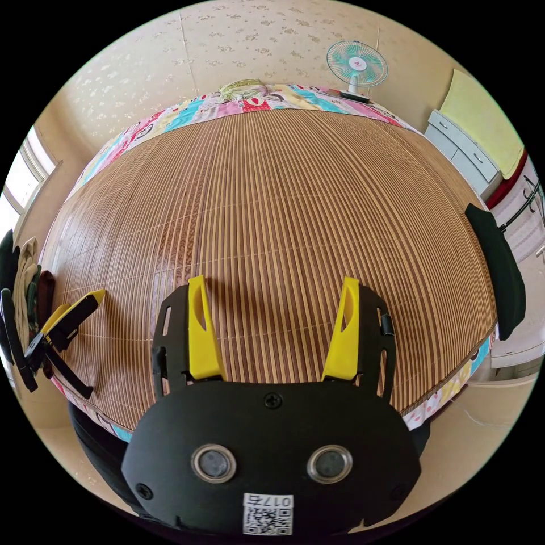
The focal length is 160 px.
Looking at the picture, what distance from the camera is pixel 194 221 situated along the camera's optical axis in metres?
0.183

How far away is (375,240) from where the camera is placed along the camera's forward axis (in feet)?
0.548

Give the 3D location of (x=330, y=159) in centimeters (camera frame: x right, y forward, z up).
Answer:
(10.4, 22.6, 20.9)

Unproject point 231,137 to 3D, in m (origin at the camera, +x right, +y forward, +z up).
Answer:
(-0.090, 0.271, 0.319)

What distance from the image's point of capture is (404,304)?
140 millimetres

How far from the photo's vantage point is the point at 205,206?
7.52 inches

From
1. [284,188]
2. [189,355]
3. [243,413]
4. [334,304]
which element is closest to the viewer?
[243,413]

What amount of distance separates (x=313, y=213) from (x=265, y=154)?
16.1 cm

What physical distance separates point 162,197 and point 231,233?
6.40 inches

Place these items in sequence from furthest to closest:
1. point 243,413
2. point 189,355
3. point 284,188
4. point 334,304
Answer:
point 284,188 → point 334,304 → point 189,355 → point 243,413

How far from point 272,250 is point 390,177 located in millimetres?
285

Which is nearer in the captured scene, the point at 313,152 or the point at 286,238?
the point at 286,238

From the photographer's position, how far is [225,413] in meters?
0.041

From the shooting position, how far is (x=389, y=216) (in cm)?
18.2

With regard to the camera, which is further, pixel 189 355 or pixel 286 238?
pixel 286 238

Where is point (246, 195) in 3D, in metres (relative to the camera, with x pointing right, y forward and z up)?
(-0.034, 0.194, 0.111)

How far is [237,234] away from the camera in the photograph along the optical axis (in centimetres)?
17.3

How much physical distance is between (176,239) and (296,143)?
0.920 feet

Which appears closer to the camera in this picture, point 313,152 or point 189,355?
point 189,355

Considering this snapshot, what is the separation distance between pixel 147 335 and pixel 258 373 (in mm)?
126

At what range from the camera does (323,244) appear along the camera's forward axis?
0.165 metres

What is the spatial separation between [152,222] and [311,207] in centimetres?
22.7

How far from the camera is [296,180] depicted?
7.98 inches
